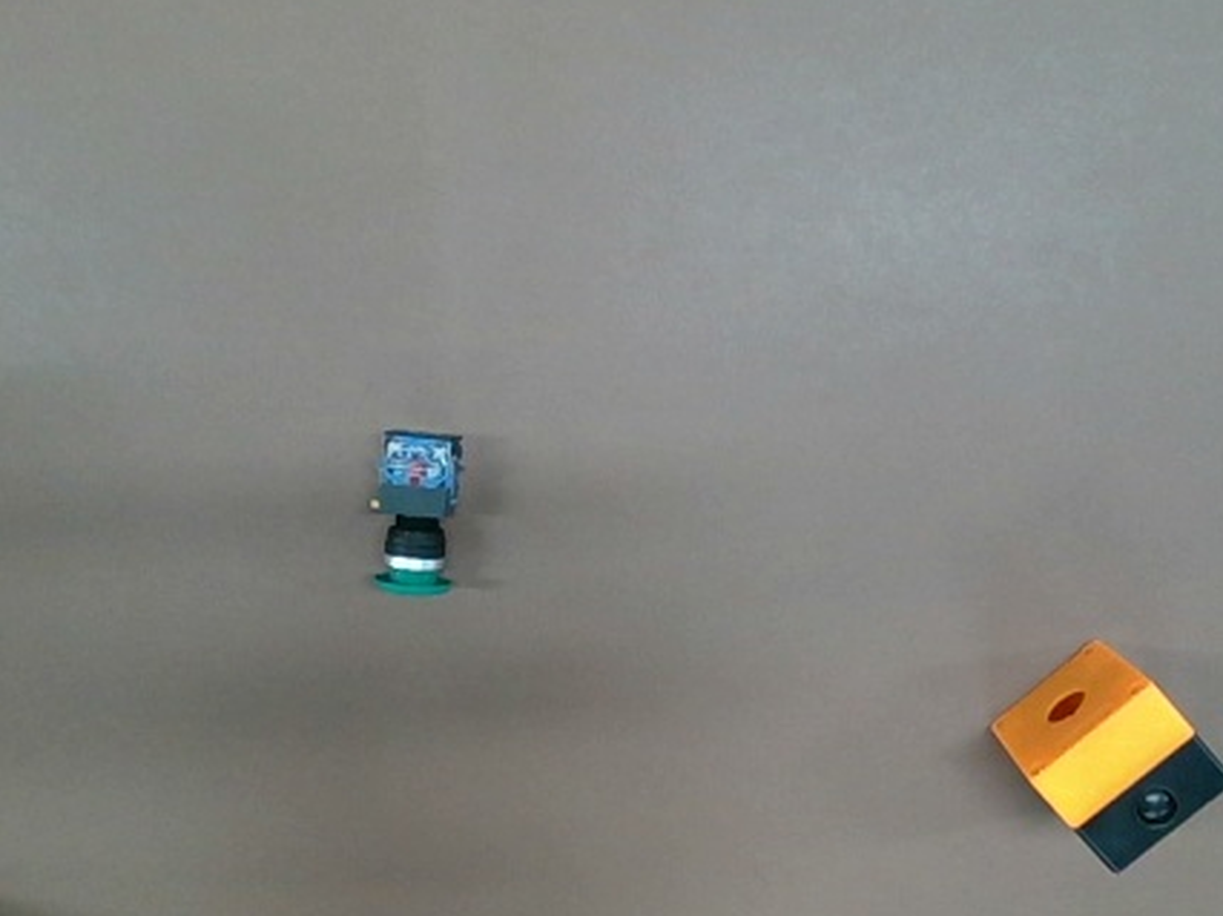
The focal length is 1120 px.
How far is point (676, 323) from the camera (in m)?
0.54
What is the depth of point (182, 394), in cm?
54.8
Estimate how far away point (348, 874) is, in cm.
60.2
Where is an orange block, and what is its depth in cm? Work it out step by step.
Position in the image: (1098, 725)
Edges: (1031, 779), (1151, 681)
Apparent size = √((1151 - 1031)² + (779 - 681)²) = 155 px
True size ≈ 7.0 cm
Distance from the camera = focal length × true size / apparent size = 1120 × 7.0 / 155 = 50.6 cm
